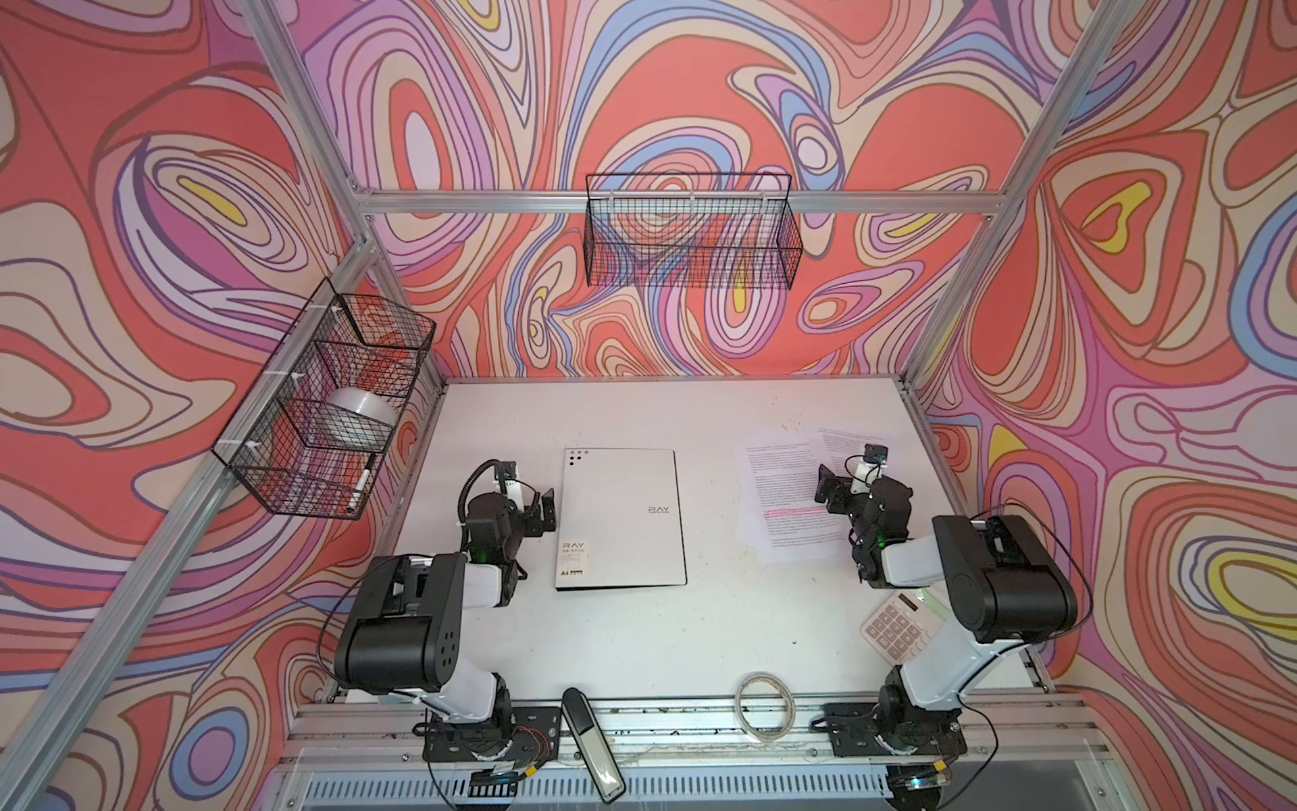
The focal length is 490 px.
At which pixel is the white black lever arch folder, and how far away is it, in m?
(619, 516), 0.996 m
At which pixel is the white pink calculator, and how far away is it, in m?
(909, 618), 0.839 m
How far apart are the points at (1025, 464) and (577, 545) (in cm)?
82.2
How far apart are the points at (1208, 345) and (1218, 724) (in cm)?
45.3
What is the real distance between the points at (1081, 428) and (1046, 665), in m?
0.42
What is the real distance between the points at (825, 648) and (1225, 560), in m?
0.50
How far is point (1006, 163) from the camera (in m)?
0.90
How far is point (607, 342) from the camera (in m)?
1.20
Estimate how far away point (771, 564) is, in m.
0.93
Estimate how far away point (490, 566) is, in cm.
67.7
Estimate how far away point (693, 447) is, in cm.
110.0
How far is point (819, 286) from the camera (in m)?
1.10
